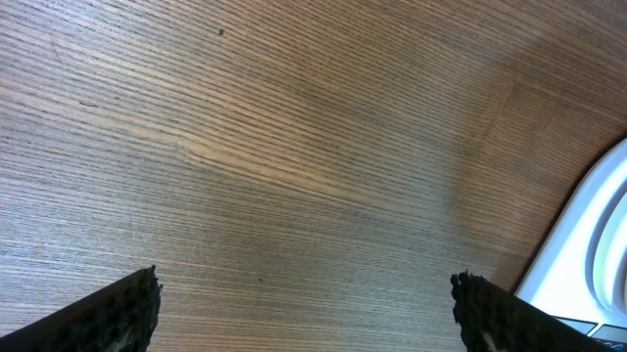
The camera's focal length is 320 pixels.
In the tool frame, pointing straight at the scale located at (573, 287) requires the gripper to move down.
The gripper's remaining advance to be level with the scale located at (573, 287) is 9 cm.
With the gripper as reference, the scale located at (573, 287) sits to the right.
